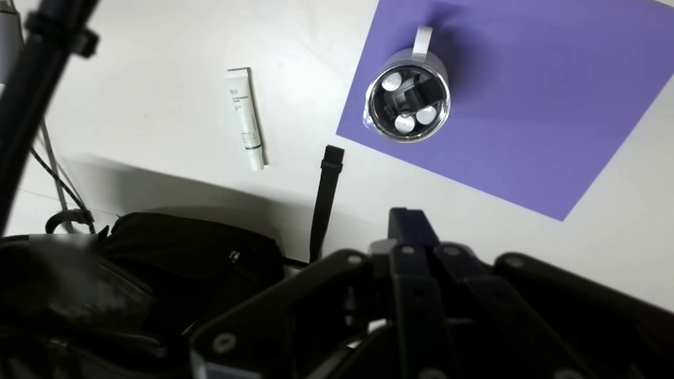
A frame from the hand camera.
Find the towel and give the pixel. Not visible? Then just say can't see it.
can't see it
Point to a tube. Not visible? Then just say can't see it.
x=243, y=113
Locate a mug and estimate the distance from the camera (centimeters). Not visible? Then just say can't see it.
x=410, y=102, 39.8 cm
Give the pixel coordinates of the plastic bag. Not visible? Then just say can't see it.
can't see it
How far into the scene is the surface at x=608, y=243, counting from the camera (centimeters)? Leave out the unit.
52.2
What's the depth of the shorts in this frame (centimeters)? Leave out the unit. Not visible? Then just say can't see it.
can't see it
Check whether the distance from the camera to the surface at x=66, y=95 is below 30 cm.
No.
